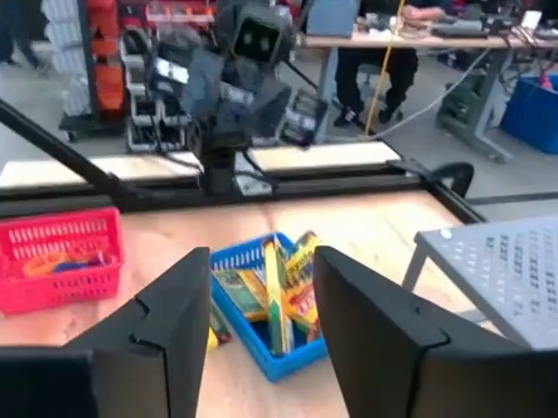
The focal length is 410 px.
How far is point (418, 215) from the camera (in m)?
0.648
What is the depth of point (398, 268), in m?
0.541
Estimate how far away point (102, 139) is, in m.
2.605
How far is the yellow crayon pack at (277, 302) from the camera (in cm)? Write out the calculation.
True size ≈ 10.8 cm
Endpoints: (271, 239), (283, 353)
Size in the image = √((283 − 271)² + (353 − 239)²) = 115 px
Depth = focal length × true size / size in the image = 410 × 10.8 / 115 = 38.5 cm
